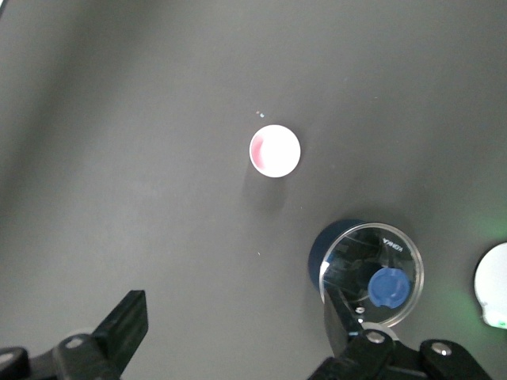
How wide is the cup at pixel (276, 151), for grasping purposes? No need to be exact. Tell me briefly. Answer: A gripper closing on the cup at pixel (276, 151) needs an opening of about 0.08 m.
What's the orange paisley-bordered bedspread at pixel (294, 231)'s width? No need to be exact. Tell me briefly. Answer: I don't see any orange paisley-bordered bedspread in this image.
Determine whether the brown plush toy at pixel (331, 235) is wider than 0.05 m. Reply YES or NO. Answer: I can't find the brown plush toy in this picture.
